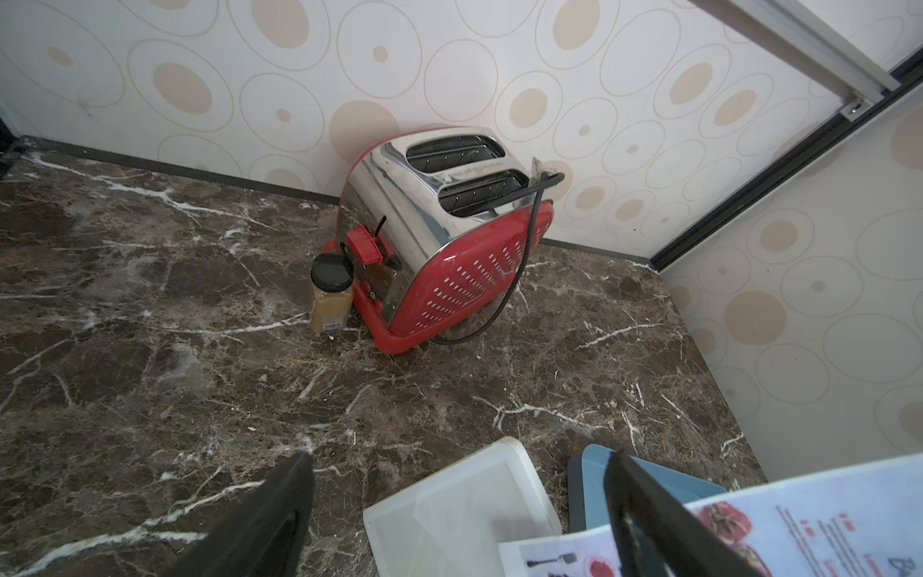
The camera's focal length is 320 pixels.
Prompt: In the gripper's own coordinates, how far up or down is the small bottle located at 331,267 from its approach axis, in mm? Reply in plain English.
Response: The up/down offset of the small bottle located at 331,267 from the tool axis, in the tool frame, is 48 millimetres down.

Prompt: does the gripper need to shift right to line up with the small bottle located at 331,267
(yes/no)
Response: No.

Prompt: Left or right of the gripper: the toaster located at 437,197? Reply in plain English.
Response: Relative to my fingers, the toaster located at 437,197 is on my left.

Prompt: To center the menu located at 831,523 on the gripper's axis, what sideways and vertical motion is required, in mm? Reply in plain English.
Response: The in-plane displacement from the gripper axis to the menu located at 831,523 amounts to 152 millimetres to the right and 51 millimetres down.

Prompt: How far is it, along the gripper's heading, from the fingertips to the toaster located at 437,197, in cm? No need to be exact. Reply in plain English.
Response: The approach depth from the fingertips to the toaster located at 437,197 is about 27 centimetres.

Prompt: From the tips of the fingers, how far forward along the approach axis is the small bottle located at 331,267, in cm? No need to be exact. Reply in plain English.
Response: Along where the gripper points, the separation between its tips and the small bottle located at 331,267 is 25 centimetres.

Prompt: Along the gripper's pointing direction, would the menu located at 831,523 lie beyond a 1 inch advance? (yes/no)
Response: No.

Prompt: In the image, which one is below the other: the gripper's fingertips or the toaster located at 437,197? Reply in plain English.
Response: The gripper's fingertips appear below the toaster located at 437,197 in the image.

